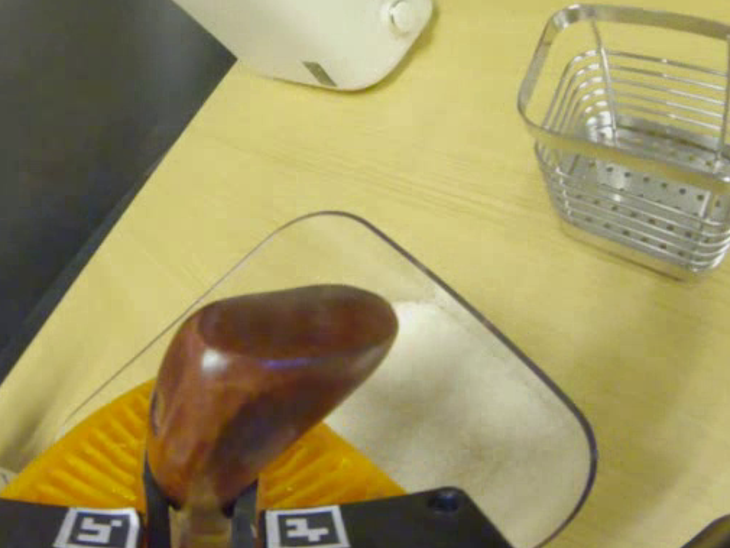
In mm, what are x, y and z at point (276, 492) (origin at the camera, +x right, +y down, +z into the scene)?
(-14, 54, 89)

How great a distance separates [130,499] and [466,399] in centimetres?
18.0

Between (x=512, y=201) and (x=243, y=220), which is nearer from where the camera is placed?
(x=512, y=201)

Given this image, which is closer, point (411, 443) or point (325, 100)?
point (411, 443)

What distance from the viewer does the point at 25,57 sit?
0.38 meters

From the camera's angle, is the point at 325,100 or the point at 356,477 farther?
the point at 325,100

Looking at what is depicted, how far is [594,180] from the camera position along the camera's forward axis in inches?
7.71

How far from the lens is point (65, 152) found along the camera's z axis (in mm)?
483

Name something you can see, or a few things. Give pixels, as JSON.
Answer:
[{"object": "clear rice tray", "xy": [506, 415]}]

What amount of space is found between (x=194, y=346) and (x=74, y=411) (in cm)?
41.7

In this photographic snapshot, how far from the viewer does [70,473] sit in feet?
0.25

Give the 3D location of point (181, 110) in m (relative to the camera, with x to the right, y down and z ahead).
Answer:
(-0.249, -0.259, 0.567)

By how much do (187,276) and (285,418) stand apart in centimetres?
34.8

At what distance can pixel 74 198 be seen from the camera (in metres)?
0.52

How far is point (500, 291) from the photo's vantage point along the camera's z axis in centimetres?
25.5

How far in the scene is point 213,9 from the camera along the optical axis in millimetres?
332

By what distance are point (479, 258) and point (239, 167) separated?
265mm

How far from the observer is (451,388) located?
23.2 cm
